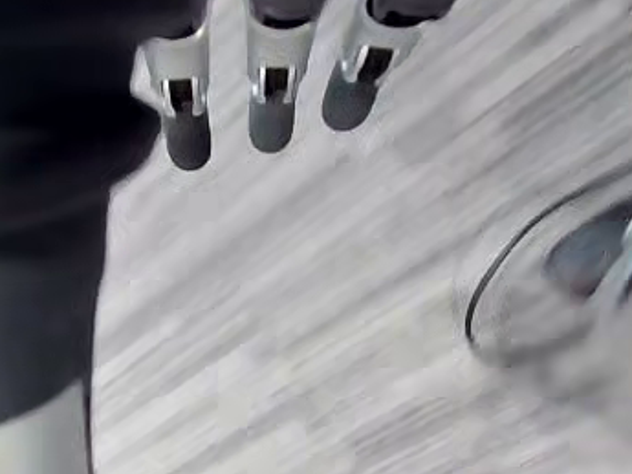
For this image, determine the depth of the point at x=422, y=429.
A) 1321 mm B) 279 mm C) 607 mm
C
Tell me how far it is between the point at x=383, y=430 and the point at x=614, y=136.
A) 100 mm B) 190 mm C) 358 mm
C
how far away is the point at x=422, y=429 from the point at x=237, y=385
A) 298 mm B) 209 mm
B
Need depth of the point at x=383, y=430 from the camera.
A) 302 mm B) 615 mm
B
